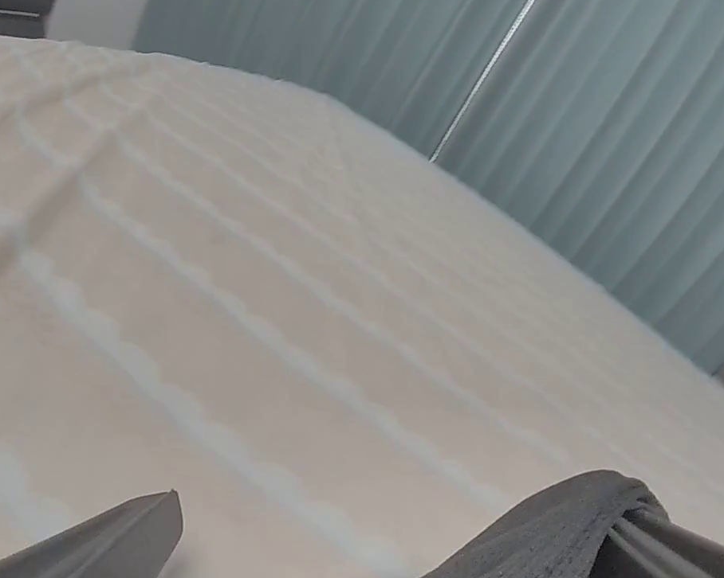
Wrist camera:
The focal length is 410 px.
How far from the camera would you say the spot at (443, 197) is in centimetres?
Its depth is about 80 centimeters.

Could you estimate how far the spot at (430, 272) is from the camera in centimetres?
The spot at (430, 272) sits about 44 centimeters away.

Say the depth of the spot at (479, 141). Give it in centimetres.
133 centimeters, roughly.

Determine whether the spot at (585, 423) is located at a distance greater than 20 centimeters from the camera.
Yes.

